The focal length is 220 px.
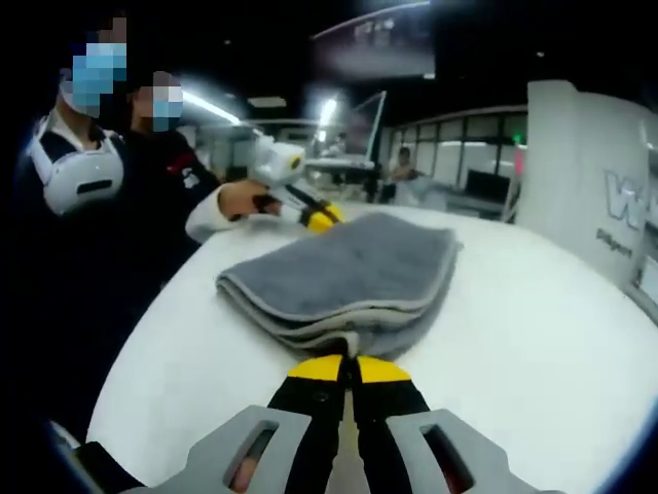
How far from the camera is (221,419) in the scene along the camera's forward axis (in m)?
0.080

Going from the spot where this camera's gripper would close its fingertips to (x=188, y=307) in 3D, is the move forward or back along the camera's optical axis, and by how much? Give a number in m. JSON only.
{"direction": "forward", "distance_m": 0.033}

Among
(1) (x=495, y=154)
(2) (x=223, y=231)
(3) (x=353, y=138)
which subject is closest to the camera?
(2) (x=223, y=231)

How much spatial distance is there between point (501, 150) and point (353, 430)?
4024 mm

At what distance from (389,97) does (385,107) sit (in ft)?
0.134

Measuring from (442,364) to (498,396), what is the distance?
5.4cm

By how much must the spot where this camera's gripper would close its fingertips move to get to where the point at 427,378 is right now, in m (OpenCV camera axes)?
(0.046, 0.028, -0.003)

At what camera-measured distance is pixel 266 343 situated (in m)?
0.142

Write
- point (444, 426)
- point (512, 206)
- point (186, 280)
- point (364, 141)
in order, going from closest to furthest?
1. point (444, 426)
2. point (186, 280)
3. point (364, 141)
4. point (512, 206)

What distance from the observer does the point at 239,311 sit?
0.168m

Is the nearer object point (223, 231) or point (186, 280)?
point (186, 280)

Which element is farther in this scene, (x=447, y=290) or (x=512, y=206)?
(x=512, y=206)

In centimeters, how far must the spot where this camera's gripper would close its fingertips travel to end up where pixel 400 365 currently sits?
3.6

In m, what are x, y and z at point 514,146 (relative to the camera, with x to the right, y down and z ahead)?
(2.689, -1.716, 2.298)

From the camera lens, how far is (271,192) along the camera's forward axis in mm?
338

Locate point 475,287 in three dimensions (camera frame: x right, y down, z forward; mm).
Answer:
(174, 41, 247)

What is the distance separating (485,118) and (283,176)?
4.209m

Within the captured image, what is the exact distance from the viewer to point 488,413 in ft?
0.295

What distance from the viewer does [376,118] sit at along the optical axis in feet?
1.835

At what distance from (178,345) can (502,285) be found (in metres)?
0.384

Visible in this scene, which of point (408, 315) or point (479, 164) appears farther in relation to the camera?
point (479, 164)

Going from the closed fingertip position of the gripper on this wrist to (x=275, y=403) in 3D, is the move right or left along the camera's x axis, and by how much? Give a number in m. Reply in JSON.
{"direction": "left", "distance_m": 0.036}

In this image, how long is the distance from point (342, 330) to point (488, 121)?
4.305 m

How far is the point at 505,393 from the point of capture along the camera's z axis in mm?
101

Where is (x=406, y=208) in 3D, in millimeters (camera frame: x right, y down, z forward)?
(222, -166, 727)

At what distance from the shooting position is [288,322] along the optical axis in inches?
5.57

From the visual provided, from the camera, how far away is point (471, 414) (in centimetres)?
9.2
